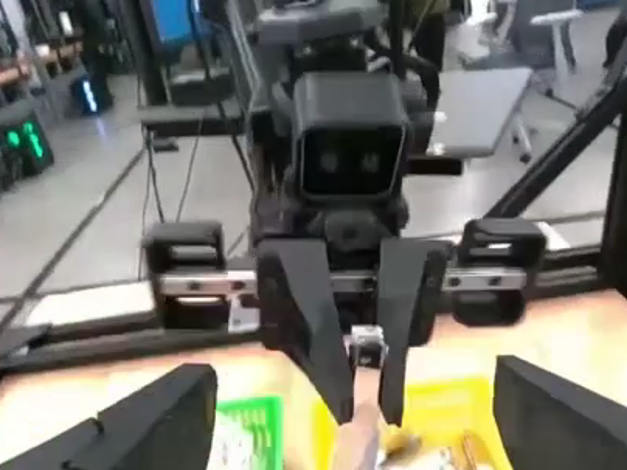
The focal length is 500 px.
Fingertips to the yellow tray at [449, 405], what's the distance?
About 324 mm straight-line.
